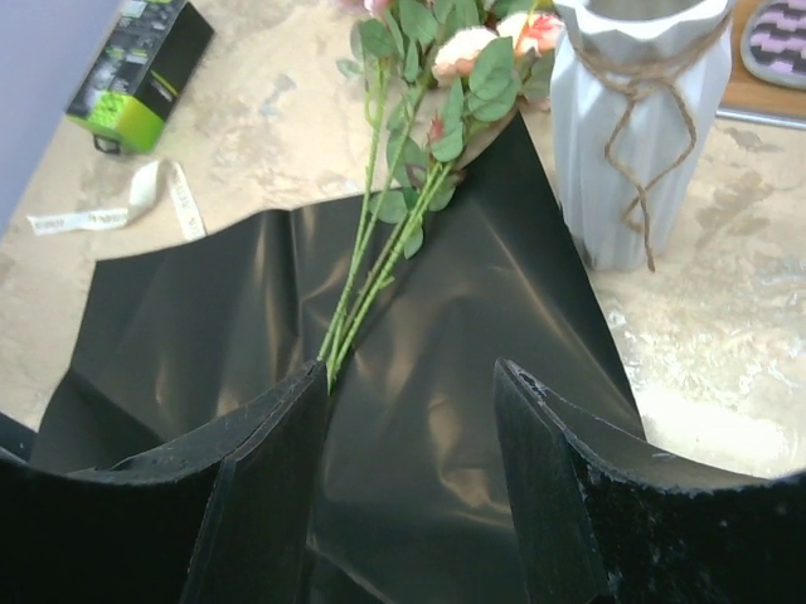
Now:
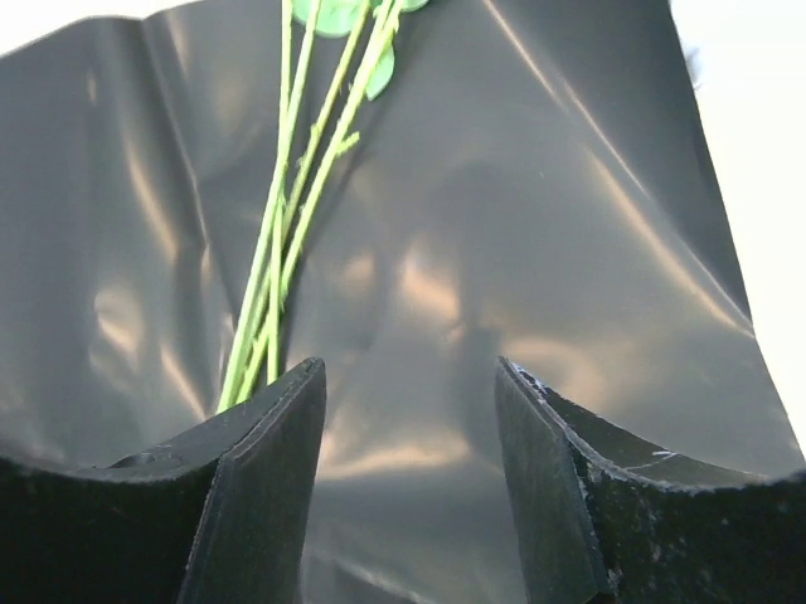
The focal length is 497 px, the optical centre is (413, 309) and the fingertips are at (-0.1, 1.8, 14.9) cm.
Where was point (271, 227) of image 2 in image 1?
[335, 327]
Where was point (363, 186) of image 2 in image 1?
[396, 311]
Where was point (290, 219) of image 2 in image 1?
[348, 325]
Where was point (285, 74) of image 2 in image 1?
[358, 242]
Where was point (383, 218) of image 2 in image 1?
[405, 330]
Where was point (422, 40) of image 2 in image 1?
[441, 228]
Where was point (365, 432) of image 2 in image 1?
[373, 472]
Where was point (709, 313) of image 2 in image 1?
[609, 408]
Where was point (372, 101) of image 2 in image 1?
[407, 260]
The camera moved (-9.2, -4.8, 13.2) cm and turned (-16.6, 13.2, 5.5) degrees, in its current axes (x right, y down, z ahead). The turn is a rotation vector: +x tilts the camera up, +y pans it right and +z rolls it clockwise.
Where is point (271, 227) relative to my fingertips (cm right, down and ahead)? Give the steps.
Same point in image 1: (335, 327)
Lens distortion: small
With the camera's turn undone = (335, 327) rotated by (16.6, -13.2, -5.5) degrees = (201, 190)
Shift in x = 201 − 271 = -70 px
Pixels from centre = 201 − 413 = -212 px
Depth = (focal length × move right − pixels from centre × move ahead) ÷ shift = (497 × (-9.2) − (-212) × 13.2) ÷ (-70) = (-4572.4 − (-2798.4)) ÷ (-70) = -1774 ÷ (-70) = 25.3 cm
Right of the camera = (x − centre x) × depth ÷ focal length = (271 − 413) × 25.3 ÷ 497 = -7.2 cm
Down from the camera = (y − centre y) × depth ÷ focal length = (227 − 309) × 25.3 ÷ 497 = -4.2 cm
Offset = (right, down, depth) − fingertips = (-7.2, -4.2, 25.3) − (-0.1, 1.8, 14.9) = (-7.1, -6.0, 10.4) cm
Between the fingers? no
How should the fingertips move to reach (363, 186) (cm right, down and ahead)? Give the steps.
Same point in image 1: (396, 311)
Lens distortion: small
With the camera's turn undone = (396, 311) rotated by (16.6, -13.2, -5.5) degrees = (267, 168)
Shift in x = 267 − 363 = -96 px
Pixels from centre = 267 − 413 = -146 px
Depth = (focal length × move right − pixels from centre × move ahead) ÷ shift = (497 × (-9.2) − (-146) × 13.2) ÷ (-96) = (-4572.4 − (-1927.2)) ÷ (-96) = -2645.2 ÷ (-96) = 27.6 cm
Right of the camera = (x − centre x) × depth ÷ focal length = (363 − 413) × 27.6 ÷ 497 = -2.8 cm
Down from the camera = (y − centre y) × depth ÷ focal length = (186 − 309) × 27.6 ÷ 497 = -6.8 cm
Offset = (right, down, depth) − fingertips = (-2.8, -6.8, 27.6) − (-0.1, 1.8, 14.9) = (-2.7, -8.6, 12.7) cm
Between the fingers? no
